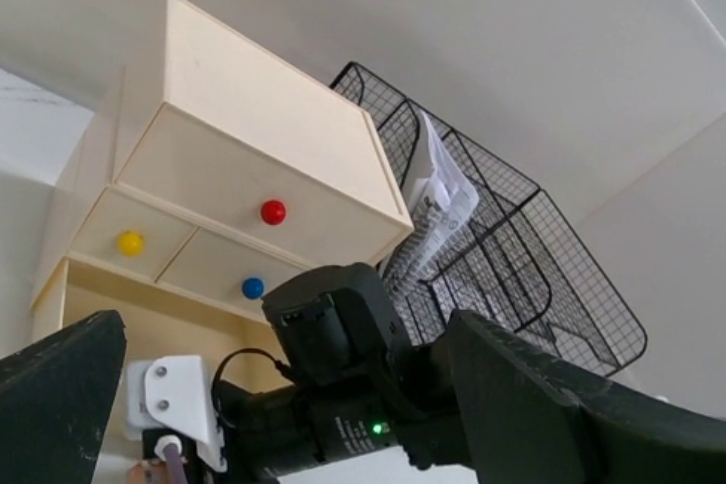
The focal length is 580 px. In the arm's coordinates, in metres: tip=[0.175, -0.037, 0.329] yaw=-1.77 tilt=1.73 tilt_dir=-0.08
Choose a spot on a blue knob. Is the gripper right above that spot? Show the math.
Blue knob: pixel (249, 286)
Where the gripper would land: below the image
Offset right in the image ≈ 0.103 m
Offset up in the image ≈ 0.264 m
Image right, in the arm's axes = (cos(yaw), sin(yaw)) = (cos(-1.77), sin(-1.77)) = (-0.198, -0.980)
Image up, in the arm's axes = (-sin(yaw), cos(yaw)) = (0.980, -0.198)
Move = offset right · image right + offset up · image up = 0.103 · (-0.198, -0.980) + 0.264 · (0.980, -0.198) = (0.238, -0.153) m
Target = tip + move = (0.175, -0.037) + (0.238, -0.153) = (0.413, -0.190) m
Length of the move = √(0.238² + (-0.153)²) = 0.283 m
Lined up (within 0.02 m)? 0.283 ≥ 0.02, so no
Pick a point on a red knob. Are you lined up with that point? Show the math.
Red knob: pixel (272, 212)
Where the gripper would land: below the image
Offset right in the image ≈ 0.071 m
Offset up in the image ≈ 0.254 m
Image right, in the arm's axes = (cos(yaw), sin(yaw)) = (cos(-1.77), sin(-1.77)) = (-0.198, -0.980)
Image up, in the arm's axes = (-sin(yaw), cos(yaw)) = (0.980, -0.198)
Move = offset right · image right + offset up · image up = 0.071 · (-0.198, -0.980) + 0.254 · (0.980, -0.198) = (0.235, -0.120) m
Target = tip + move = (0.175, -0.037) + (0.235, -0.120) = (0.410, -0.157) m
Length of the move = √(0.235² + (-0.120)²) = 0.264 m
Lined up (within 0.02 m)? 0.264 ≥ 0.02, so no
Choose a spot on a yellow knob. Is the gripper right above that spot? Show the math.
Yellow knob: pixel (130, 242)
Where the gripper would land: below the image
Offset right in the image ≈ -0.004 m
Offset up in the image ≈ 0.242 m
Image right, in the arm's axes = (cos(yaw), sin(yaw)) = (cos(-1.77), sin(-1.77)) = (-0.198, -0.980)
Image up, in the arm's axes = (-sin(yaw), cos(yaw)) = (0.980, -0.198)
Move = offset right · image right + offset up · image up = -0.004 · (-0.198, -0.980) + 0.242 · (0.980, -0.198) = (0.238, -0.044) m
Target = tip + move = (0.175, -0.037) + (0.238, -0.044) = (0.413, -0.081) m
Length of the move = √(0.238² + (-0.044)²) = 0.242 m
Lined up (within 0.02 m)? 0.242 ≥ 0.02, so no
